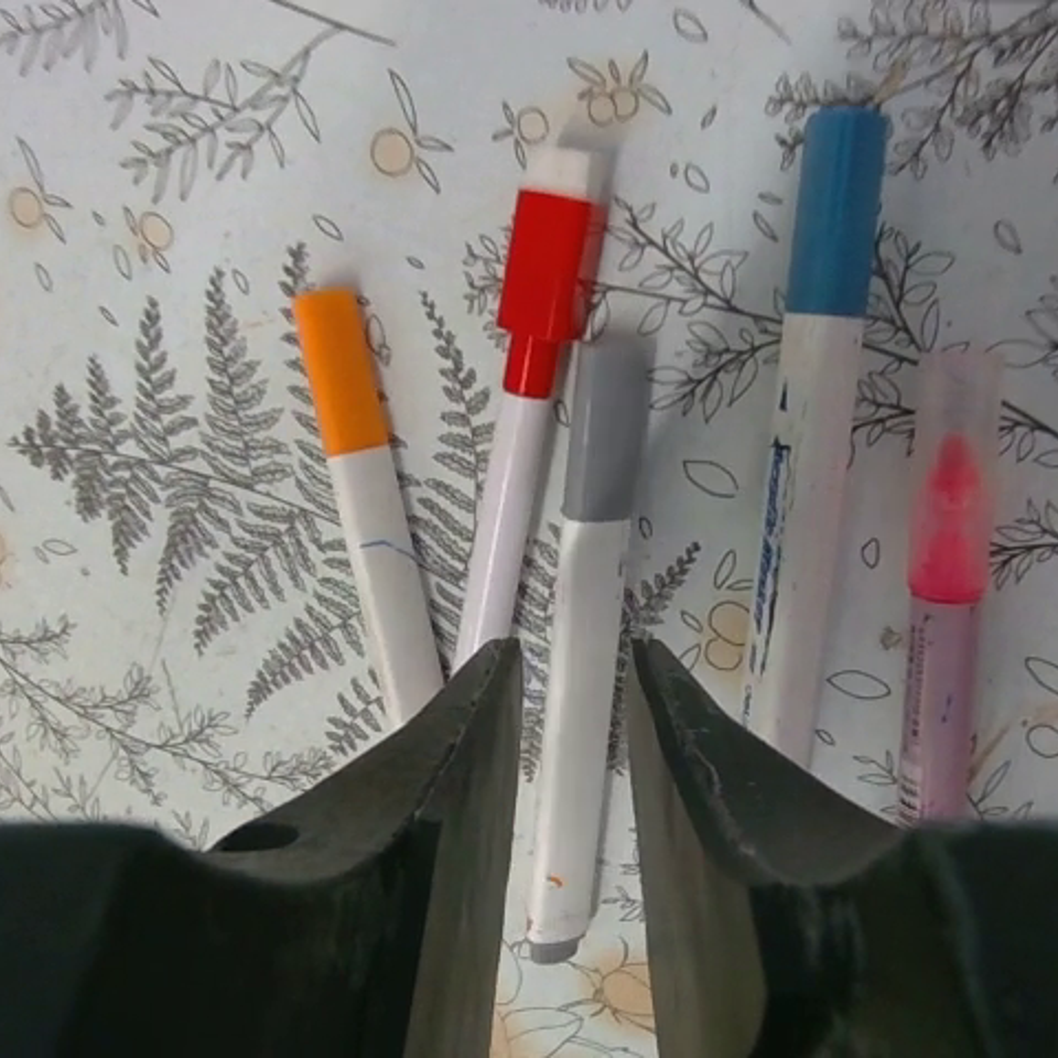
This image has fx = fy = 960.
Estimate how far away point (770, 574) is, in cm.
16.1
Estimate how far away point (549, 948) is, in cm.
19.5
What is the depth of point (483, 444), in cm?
18.1
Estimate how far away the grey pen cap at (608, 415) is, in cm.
16.9
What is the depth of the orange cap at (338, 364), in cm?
17.3
